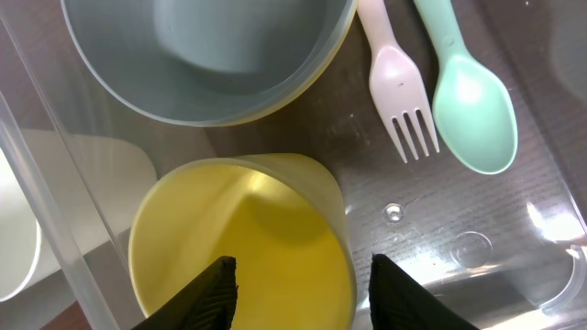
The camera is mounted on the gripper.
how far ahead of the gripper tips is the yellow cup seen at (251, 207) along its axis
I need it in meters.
The forward distance from the fingertips along the gripper's pointing direction to the yellow cup seen at (251, 207) is 0.068 m.

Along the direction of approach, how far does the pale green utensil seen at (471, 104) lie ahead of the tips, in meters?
The axial distance from the jaws to the pale green utensil seen at (471, 104) is 0.075 m.

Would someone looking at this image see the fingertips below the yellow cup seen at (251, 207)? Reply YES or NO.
YES.

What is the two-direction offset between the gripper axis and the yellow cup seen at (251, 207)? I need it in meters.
The in-plane displacement from the gripper axis to the yellow cup seen at (251, 207) amounts to 0.024 m to the left and 0.022 m down.

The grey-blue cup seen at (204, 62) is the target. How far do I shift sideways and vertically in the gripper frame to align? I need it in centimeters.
The in-plane displacement from the gripper axis to the grey-blue cup seen at (204, 62) amounts to 4.8 cm to the left and 5.2 cm up.

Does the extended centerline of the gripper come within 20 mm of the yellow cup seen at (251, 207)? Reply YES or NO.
NO

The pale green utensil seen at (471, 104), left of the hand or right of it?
To reach the pale green utensil seen at (471, 104), the hand has to go right.

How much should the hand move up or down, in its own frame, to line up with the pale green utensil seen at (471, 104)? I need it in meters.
The TCP, moving up or down in the end effector's frame to center on the pale green utensil seen at (471, 104), needs to go 0.035 m up.

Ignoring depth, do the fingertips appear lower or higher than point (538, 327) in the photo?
In the photo, the fingertips appear higher than point (538, 327).

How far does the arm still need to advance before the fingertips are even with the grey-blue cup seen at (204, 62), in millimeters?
Along the tool axis, the grey-blue cup seen at (204, 62) sits beyond the tool tip by 97 mm.

